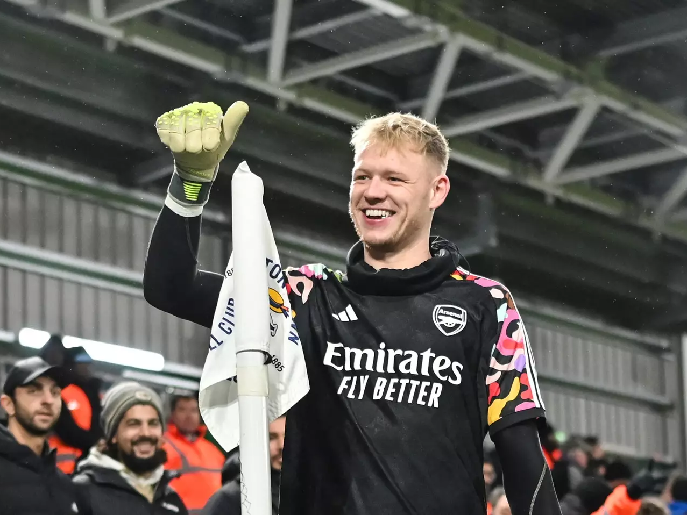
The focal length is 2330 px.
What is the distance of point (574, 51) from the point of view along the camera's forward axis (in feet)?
48.3

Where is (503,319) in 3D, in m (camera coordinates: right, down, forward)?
(0.28, 0.11, 4.03)

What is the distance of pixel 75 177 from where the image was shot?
1377 centimetres

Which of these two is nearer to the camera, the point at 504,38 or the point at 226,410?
the point at 226,410

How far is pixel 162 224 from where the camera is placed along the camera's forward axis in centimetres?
375

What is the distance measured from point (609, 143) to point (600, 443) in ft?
12.2

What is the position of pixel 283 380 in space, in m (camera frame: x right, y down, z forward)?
(-0.10, 0.19, 3.68)

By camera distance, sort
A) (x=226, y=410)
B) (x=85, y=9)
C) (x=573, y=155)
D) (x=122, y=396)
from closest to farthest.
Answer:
(x=226, y=410), (x=122, y=396), (x=85, y=9), (x=573, y=155)

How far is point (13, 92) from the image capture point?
1191 cm

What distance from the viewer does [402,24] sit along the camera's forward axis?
12978 mm

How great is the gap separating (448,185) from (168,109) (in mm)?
9494

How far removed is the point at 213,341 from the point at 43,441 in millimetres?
3878

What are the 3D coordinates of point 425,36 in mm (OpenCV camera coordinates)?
(448, -1201, 12674)

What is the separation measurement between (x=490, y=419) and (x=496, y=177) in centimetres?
1286

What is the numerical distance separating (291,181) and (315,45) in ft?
6.28

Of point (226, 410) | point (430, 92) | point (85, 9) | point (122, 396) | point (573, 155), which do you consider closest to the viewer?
point (226, 410)

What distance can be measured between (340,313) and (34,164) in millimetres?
9421

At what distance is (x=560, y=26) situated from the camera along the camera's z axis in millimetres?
14483

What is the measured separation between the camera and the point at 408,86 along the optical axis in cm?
1490

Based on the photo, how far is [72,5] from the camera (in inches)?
439

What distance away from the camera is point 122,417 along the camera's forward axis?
26.1ft

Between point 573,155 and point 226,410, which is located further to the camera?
point 573,155

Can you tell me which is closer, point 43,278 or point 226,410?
point 226,410
